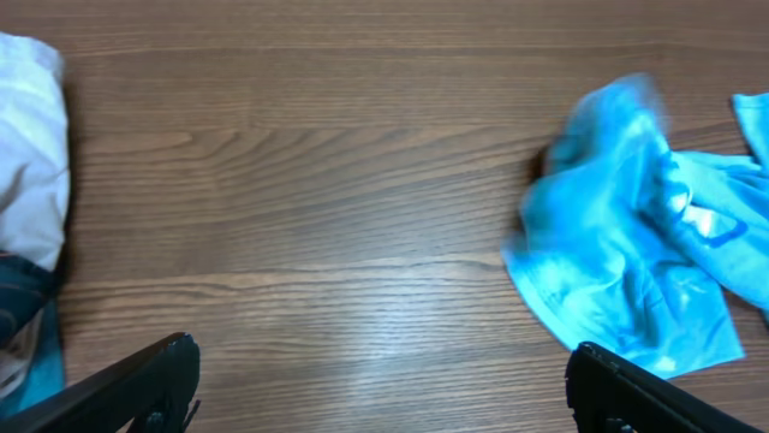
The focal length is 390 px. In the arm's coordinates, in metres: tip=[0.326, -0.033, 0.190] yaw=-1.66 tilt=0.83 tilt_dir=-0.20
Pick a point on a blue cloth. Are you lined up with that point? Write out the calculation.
Blue cloth: pixel (644, 215)
Where the gripper would land if lowered vertically: (351, 363)
Gap right in the picture ≈ 0.238 m
Gap up in the picture ≈ 0.116 m
Picture right, in the arm's axes = (cos(yaw), sin(yaw)) = (cos(-1.66), sin(-1.66)) = (-0.089, -0.996)
Picture up, in the arm's axes = (-sin(yaw), cos(yaw)) = (0.996, -0.089)
Move = gap right * picture right + gap up * picture up = 0.238 * (-0.089, -0.996) + 0.116 * (0.996, -0.089) = (0.094, -0.247) m
New position = tip + move = (0.326, -0.033) + (0.094, -0.247) = (0.420, -0.280) m
Length of the move = sqrt(0.094^2 + (-0.247)^2) = 0.264 m
Lined up (within 0.02 m)? 0.264 >= 0.02, so no
